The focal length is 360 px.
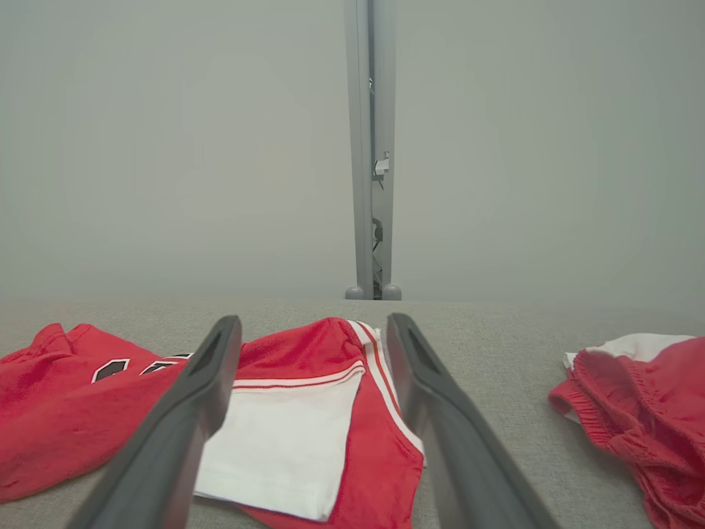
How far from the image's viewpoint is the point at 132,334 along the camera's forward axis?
386 millimetres

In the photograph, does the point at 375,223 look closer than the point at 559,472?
No

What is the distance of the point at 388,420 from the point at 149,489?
0.200 m

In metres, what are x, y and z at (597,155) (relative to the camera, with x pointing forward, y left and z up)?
(0.640, -0.392, 0.174)

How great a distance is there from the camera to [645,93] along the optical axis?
0.600 metres

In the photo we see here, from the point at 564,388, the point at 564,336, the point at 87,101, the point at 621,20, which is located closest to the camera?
the point at 564,388

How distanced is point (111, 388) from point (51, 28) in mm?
733

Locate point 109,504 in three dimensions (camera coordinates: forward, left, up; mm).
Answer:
(48, 37, -37)

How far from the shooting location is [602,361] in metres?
0.265

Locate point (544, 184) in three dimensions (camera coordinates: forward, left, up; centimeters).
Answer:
(66.7, -32.3, 13.4)

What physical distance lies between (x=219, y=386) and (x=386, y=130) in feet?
2.101

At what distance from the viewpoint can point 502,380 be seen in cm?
31.0

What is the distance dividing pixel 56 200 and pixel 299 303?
2.203ft

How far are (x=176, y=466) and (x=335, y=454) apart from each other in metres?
0.160

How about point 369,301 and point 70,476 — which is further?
point 369,301

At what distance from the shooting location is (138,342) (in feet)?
1.209

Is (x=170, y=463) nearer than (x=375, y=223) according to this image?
Yes

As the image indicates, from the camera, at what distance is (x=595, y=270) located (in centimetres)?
71.7

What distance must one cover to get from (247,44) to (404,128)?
11.66 inches

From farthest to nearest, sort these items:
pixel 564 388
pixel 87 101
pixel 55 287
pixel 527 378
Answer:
pixel 55 287, pixel 87 101, pixel 527 378, pixel 564 388

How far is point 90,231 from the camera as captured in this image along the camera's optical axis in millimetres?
758

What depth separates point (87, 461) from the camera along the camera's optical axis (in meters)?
0.214

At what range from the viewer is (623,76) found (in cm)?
59.4
